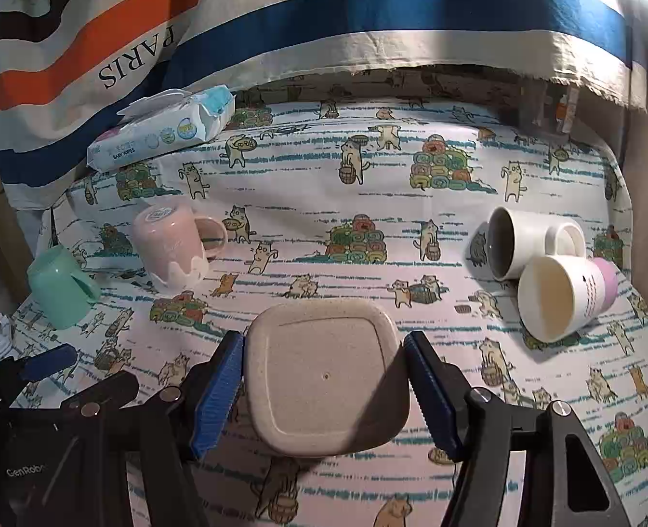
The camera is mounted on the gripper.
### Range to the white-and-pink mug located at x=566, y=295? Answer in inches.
7.3 inches.

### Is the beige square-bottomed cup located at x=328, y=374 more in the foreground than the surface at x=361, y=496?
Yes.

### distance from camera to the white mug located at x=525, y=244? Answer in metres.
0.249 metres.

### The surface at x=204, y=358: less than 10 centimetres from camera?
No.

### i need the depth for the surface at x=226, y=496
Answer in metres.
0.144 metres.

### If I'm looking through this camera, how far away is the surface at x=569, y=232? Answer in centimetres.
21.6 centimetres.

